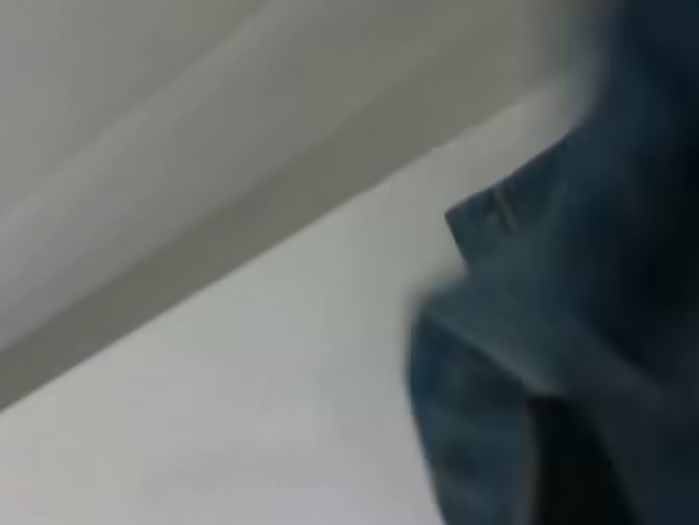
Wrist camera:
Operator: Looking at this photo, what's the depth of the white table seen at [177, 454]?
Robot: 0.299 m
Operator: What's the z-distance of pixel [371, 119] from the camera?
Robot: 0.278 m
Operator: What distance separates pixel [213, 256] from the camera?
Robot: 0.301 m
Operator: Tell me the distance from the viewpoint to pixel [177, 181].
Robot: 0.311 m
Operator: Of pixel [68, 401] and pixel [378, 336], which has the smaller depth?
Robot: Pixel [378, 336]
